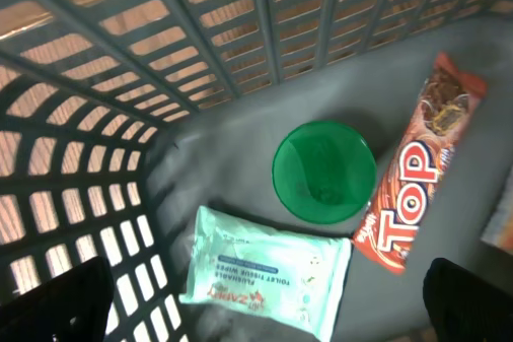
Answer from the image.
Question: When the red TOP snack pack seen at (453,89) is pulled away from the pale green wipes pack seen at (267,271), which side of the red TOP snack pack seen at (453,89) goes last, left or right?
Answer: left

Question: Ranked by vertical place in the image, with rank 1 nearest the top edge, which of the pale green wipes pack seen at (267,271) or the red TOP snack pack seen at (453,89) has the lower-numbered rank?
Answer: the red TOP snack pack

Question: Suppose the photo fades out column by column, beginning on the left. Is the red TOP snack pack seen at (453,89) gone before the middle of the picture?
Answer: no

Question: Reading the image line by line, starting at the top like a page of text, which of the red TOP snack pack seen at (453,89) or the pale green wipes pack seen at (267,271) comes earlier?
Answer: the red TOP snack pack

